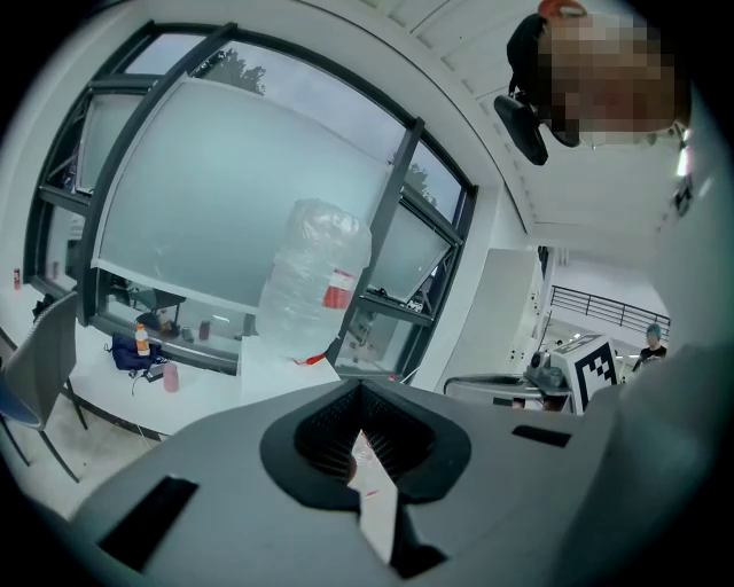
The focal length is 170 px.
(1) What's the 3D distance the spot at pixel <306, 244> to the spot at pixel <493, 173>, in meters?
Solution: 1.97 meters
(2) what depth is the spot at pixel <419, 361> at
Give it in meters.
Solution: 1.55 meters
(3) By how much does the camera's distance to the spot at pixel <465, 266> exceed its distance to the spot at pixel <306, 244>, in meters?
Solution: 1.07 meters
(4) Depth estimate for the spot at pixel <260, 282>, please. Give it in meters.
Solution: 0.88 meters
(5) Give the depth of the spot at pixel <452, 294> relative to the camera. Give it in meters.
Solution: 1.50 meters
